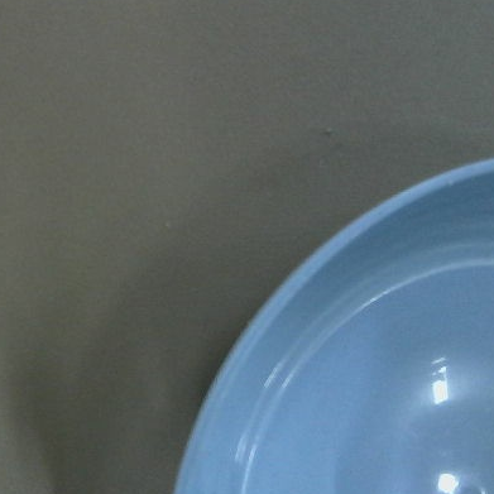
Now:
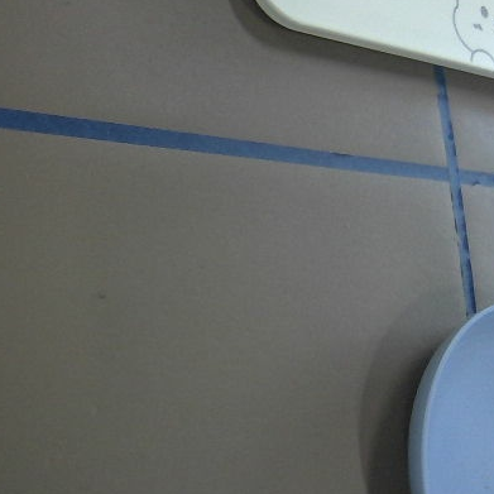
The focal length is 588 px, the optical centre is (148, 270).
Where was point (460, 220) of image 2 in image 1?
out of view
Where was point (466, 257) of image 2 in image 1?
out of view
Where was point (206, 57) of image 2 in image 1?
out of view
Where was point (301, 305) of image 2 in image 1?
out of view
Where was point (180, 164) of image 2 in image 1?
out of view
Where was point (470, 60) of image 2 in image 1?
out of view
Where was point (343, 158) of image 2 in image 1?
out of view
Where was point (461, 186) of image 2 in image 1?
out of view
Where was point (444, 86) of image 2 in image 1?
out of view
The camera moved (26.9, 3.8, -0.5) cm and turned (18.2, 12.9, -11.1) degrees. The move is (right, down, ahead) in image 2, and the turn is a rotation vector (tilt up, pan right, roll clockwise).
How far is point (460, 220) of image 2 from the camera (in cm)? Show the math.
Same point in image 1: out of view, so can't triangulate
Estimated depth ≈ 38.2 cm
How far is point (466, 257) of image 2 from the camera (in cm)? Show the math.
Same point in image 1: out of view, so can't triangulate
Estimated depth ≈ 38.0 cm
